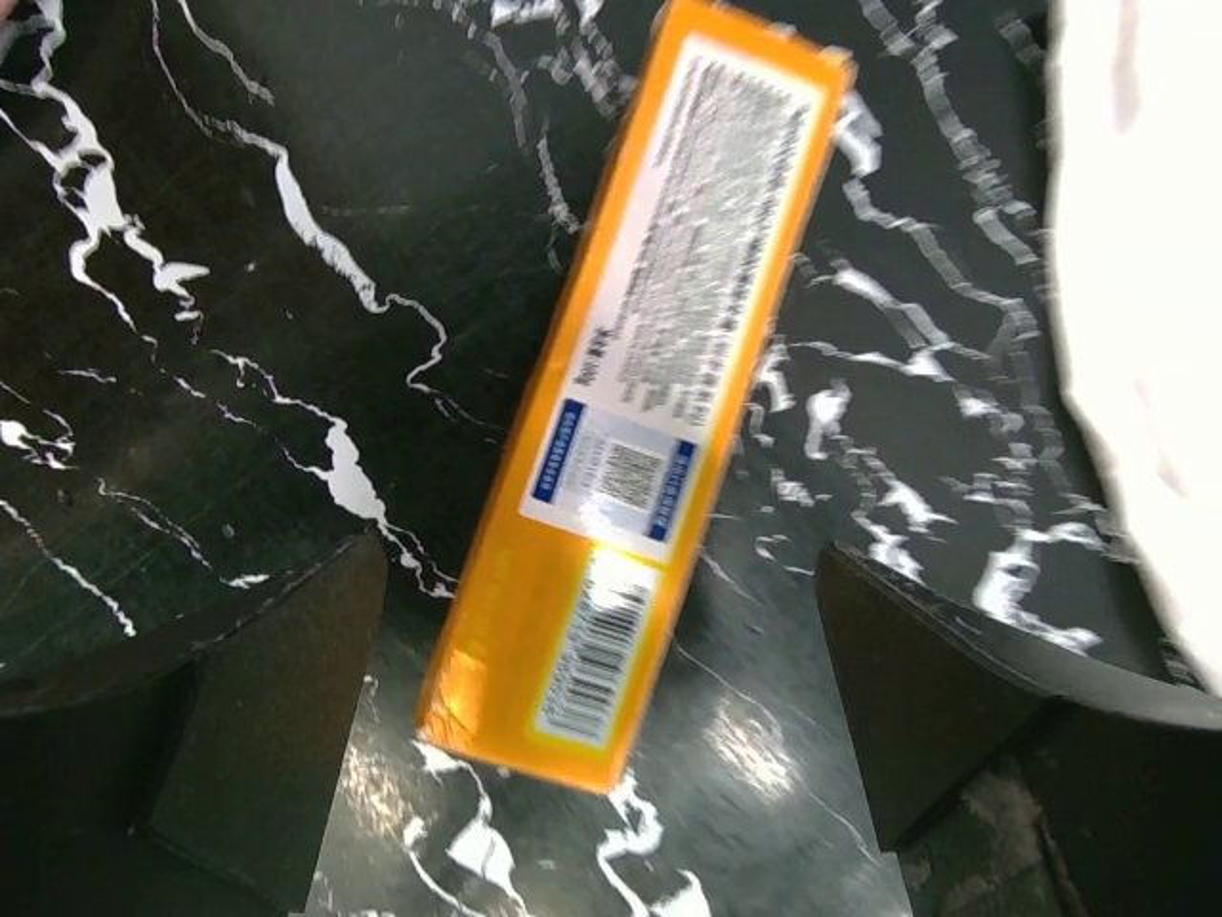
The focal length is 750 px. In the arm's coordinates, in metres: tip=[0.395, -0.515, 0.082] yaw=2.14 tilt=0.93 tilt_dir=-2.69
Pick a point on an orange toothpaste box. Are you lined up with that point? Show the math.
Orange toothpaste box: at (545, 667)
Where the gripper would land if lowered vertically: (590, 555)
Offset right in the picture: about -0.010 m
Offset up in the picture: about -0.025 m
Picture right, in the arm's axes = (cos(yaw), sin(yaw)) = (cos(2.14), sin(2.14)) = (-0.539, 0.842)
Picture up, in the arm's axes = (-sin(yaw), cos(yaw)) = (-0.842, -0.539)
Move = offset right * picture right + offset up * picture up = -0.010 * (-0.539, 0.842) + (-0.025) * (-0.842, -0.539) = (0.026, 0.005) m
Target = tip + move = (0.395, -0.515) + (0.026, 0.005) = (0.421, -0.510) m
Length of the move = sqrt(0.026^2 + 0.005^2) = 0.026 m
Lined up (within 0.02 m)? 0.026 >= 0.02, so no
